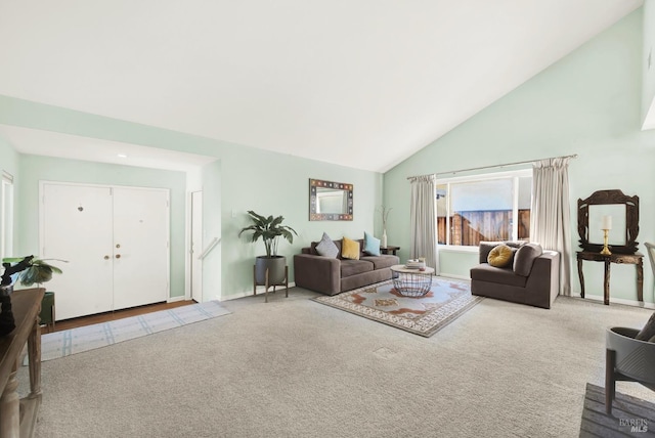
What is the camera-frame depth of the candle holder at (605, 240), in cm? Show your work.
Opposite edges: (603, 229), (606, 255)
True size across the line of sight ≈ 38.2 cm
Size in the image = √((606 − 603)² + (255 − 229)²) = 26 px
Focal length ≈ 280 px
Distance from the camera = focal length × true size / size in the image = 280 × 38.2 / 26 = 411.4 cm
